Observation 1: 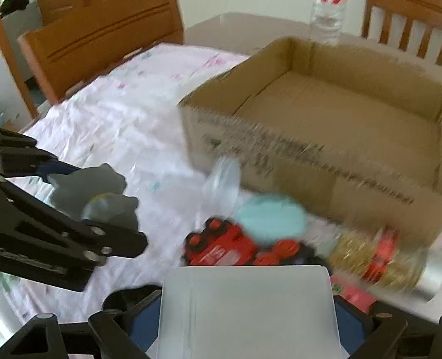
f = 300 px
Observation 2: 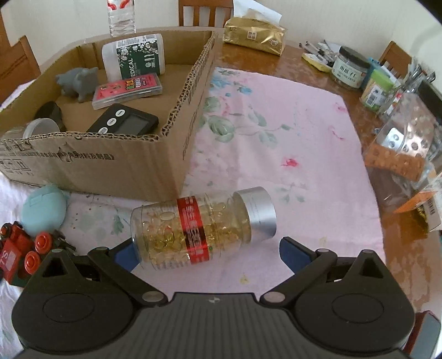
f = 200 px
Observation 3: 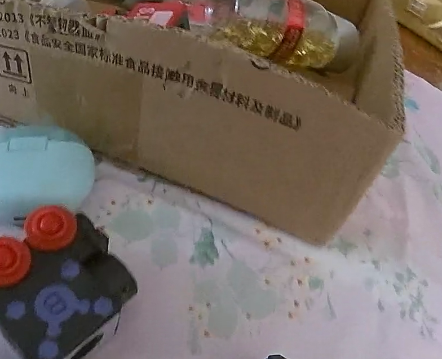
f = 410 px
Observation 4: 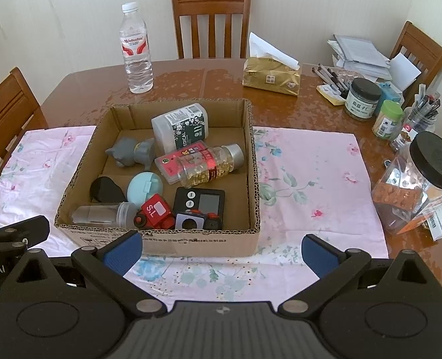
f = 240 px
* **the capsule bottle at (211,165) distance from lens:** 0.325 m
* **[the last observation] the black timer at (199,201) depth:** 0.333 m
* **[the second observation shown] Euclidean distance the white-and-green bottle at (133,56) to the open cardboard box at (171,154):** 0.194 m
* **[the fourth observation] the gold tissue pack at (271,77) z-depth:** 0.504 m
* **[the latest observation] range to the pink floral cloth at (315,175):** 0.388 m
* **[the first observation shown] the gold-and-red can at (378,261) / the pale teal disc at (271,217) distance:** 0.092 m
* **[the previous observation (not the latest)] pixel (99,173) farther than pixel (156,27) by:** 0.051 m
